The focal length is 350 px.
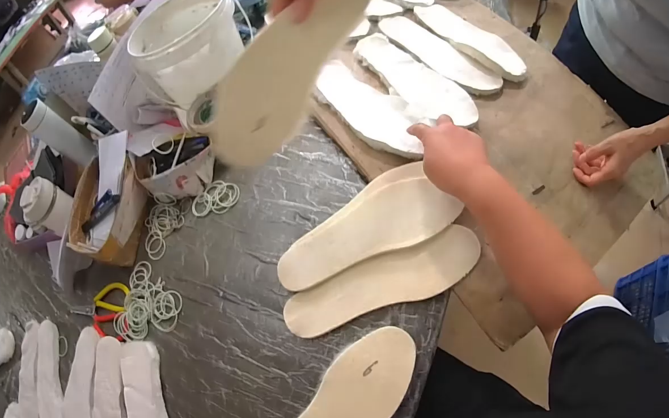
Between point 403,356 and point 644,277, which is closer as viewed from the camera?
point 403,356

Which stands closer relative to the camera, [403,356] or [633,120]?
[403,356]

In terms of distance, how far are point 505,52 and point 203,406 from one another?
773 millimetres

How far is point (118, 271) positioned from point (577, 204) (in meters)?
0.792

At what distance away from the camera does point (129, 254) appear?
53.6cm

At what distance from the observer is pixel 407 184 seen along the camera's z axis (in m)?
0.477

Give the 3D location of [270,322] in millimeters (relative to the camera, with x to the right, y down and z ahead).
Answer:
(-91, 157, 464)

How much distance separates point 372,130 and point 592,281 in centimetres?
37.5

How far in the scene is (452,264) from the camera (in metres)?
0.429

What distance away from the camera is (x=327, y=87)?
1.920 feet

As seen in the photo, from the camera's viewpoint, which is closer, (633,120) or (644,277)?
(633,120)

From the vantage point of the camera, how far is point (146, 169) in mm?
569

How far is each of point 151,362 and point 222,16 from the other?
57.7cm

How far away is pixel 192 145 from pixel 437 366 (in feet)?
1.776

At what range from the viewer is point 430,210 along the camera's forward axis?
45.3 cm

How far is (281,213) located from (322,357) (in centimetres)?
22.6

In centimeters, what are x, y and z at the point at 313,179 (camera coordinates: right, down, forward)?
(-3.3, -4.6, 54.8)

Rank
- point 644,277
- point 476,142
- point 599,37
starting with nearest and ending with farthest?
point 476,142 < point 599,37 < point 644,277

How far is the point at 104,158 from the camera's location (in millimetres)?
544

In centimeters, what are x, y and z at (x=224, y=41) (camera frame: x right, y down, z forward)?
(-20.0, -30.1, 55.6)

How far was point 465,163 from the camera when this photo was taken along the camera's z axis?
0.366m

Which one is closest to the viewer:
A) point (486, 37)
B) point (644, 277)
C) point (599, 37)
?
point (599, 37)

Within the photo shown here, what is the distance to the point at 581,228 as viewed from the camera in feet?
1.371
